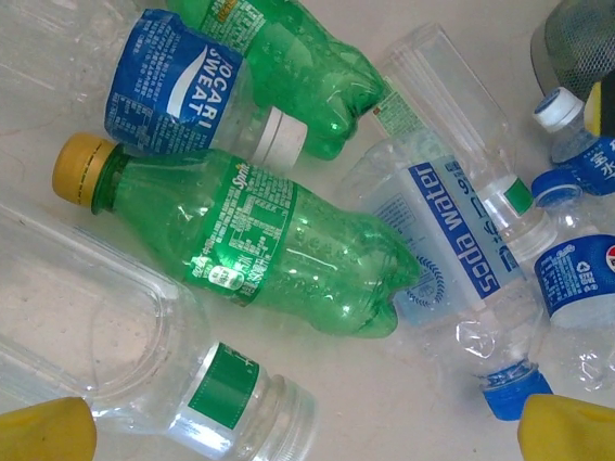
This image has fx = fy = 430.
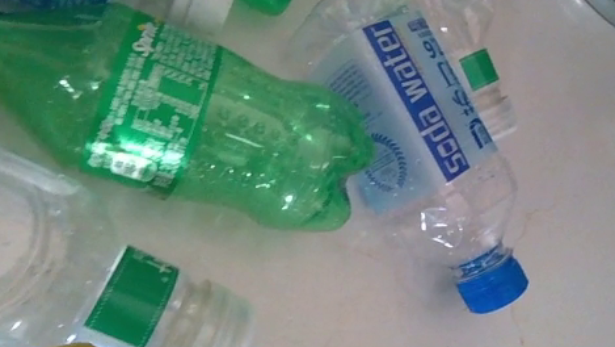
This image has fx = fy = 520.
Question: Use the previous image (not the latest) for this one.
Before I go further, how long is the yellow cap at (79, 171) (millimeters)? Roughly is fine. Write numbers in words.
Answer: Twenty-nine millimetres

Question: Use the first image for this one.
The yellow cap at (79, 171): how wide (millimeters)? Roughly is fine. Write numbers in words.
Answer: Seventeen millimetres

